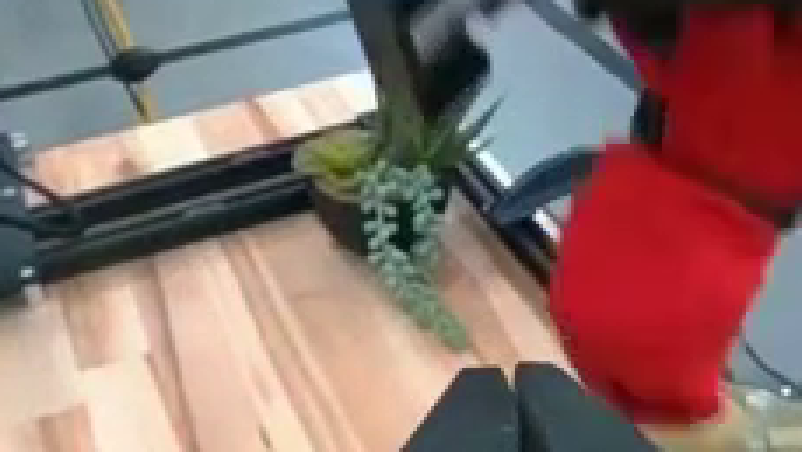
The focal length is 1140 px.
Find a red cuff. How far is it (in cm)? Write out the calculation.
Position in the image: (663, 250)
Opposite edges: (562, 256), (743, 322)
Span in pixels = √((743 - 562)² + (322 - 256)²) = 193 px
Actual span ≈ 5.7 cm
Distance from the camera = focal length · actual span / span in pixels = 1140 · 5.7 / 193 = 33.7 cm
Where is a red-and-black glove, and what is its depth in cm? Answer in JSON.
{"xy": [796, 96], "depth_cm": 31.6}
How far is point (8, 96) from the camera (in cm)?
285.6
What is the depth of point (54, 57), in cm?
301.1
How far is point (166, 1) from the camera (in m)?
3.355
